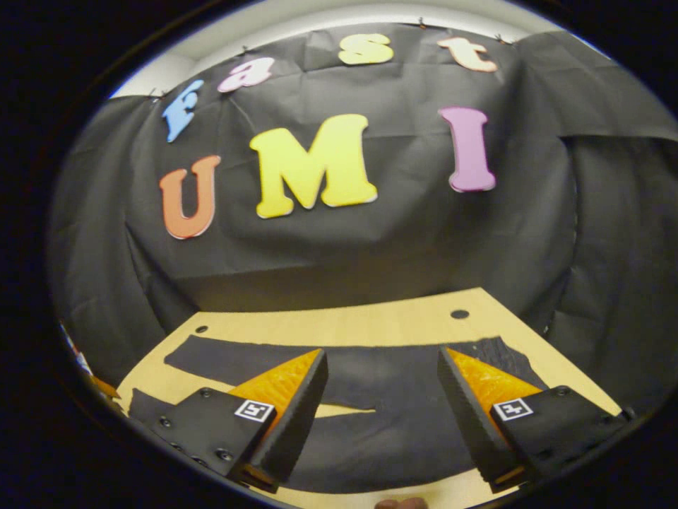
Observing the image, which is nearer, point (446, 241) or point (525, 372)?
point (525, 372)

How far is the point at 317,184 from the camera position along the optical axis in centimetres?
60.8

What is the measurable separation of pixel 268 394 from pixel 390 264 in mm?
609

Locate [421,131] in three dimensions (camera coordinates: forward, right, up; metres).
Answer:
(0.526, 0.216, 0.403)

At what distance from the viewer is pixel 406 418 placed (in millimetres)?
258

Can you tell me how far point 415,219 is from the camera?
1.962ft

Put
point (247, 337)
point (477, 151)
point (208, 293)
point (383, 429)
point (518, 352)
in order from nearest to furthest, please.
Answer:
point (383, 429)
point (518, 352)
point (477, 151)
point (247, 337)
point (208, 293)

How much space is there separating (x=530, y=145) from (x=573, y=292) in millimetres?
676

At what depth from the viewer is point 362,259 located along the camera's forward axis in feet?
2.154

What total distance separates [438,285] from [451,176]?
1.315 ft

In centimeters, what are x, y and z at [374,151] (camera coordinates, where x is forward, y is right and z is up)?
(56.4, 8.6, 32.3)

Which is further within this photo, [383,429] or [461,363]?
[383,429]

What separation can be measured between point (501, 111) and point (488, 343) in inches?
31.61

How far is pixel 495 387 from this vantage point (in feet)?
0.228

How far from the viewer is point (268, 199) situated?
63.9cm

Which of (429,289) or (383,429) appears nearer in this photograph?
(383,429)

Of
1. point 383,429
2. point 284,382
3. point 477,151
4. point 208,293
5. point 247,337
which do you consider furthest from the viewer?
point 208,293

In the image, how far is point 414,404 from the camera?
0.932 feet

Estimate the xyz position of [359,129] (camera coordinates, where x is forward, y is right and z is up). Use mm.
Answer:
(550, 41, 400)

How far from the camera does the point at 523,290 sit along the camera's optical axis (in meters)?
0.605

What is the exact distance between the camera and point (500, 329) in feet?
1.394

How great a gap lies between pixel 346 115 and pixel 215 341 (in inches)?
34.42

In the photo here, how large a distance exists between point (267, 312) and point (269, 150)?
634mm
